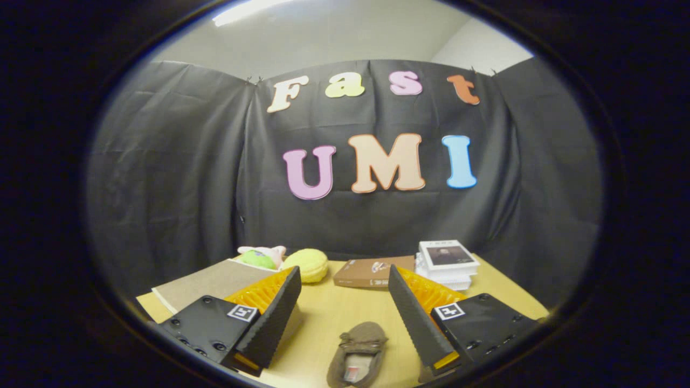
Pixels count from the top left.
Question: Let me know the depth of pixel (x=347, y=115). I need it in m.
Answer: About 0.872 m.

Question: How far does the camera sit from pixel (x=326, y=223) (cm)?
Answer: About 95.2 cm.

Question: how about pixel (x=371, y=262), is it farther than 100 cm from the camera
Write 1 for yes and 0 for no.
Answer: 0

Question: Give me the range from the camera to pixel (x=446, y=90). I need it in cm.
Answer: About 71.3 cm.

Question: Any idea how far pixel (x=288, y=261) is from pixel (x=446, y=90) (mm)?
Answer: About 1261 mm.

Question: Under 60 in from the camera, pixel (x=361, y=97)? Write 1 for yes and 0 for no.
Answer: 1

